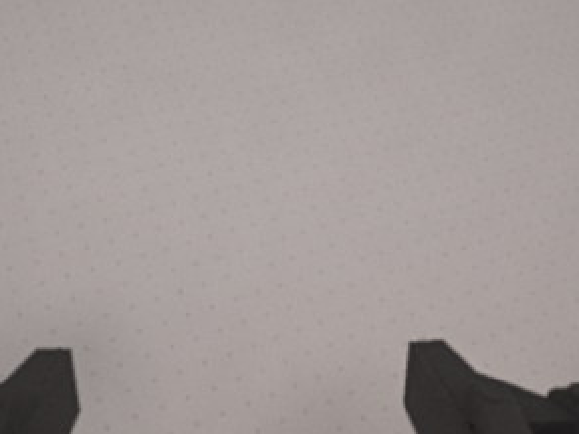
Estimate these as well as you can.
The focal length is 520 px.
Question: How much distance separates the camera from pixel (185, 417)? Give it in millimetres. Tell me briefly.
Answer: Estimated at 163 mm.

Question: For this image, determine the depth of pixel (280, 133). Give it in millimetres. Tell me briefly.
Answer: Roughly 226 mm.

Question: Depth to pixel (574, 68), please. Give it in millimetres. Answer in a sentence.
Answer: I'd estimate 290 mm.

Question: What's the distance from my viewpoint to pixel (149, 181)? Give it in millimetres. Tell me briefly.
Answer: 201 mm.

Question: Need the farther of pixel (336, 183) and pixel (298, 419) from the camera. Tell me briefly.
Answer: Pixel (336, 183), by depth.

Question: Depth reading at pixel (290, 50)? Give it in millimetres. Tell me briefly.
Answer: Maybe 251 mm.

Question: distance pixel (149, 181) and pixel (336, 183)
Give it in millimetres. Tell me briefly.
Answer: Close to 77 mm.

